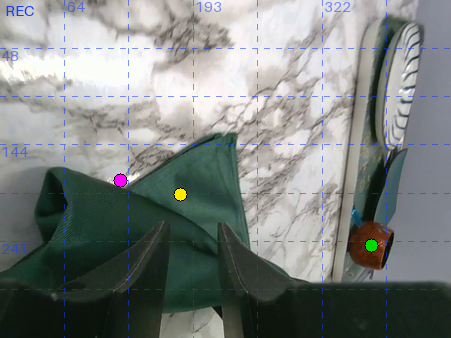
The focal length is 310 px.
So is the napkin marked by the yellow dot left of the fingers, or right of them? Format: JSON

{"result": "left"}

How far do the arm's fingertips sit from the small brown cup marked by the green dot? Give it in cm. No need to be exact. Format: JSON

{"result_cm": 45}

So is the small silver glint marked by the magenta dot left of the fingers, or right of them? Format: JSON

{"result": "left"}

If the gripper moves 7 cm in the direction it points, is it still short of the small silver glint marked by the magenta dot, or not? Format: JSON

{"result": false}

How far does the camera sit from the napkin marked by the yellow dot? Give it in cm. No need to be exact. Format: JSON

{"result_cm": 20}

